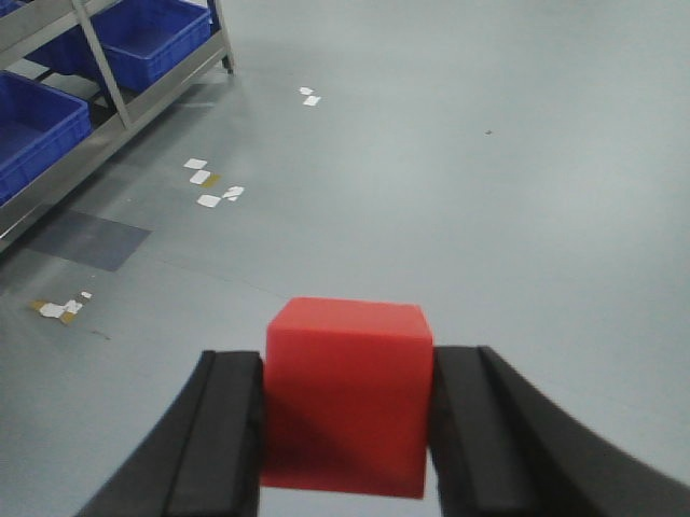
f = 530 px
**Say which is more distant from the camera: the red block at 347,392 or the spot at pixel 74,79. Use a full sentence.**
In terms of distance to the camera, between the red block at 347,392 and the spot at pixel 74,79 the larger belongs to the spot at pixel 74,79.

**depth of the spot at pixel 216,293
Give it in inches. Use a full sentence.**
From where the picture was taken, the spot at pixel 216,293 is about 53.9 inches away.

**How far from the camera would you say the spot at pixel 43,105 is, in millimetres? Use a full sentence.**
In camera coordinates, the spot at pixel 43,105 has a depth of 1638 millimetres.

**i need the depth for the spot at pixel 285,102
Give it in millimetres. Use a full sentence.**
The distance from the camera to the spot at pixel 285,102 is 1997 millimetres.

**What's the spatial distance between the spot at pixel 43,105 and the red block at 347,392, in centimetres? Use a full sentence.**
Taking depth into account, the spot at pixel 43,105 and the red block at 347,392 are 182.0 centimetres apart.

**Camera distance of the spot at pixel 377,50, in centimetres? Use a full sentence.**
Seen from the camera, the spot at pixel 377,50 lies at a depth of 222.0 centimetres.

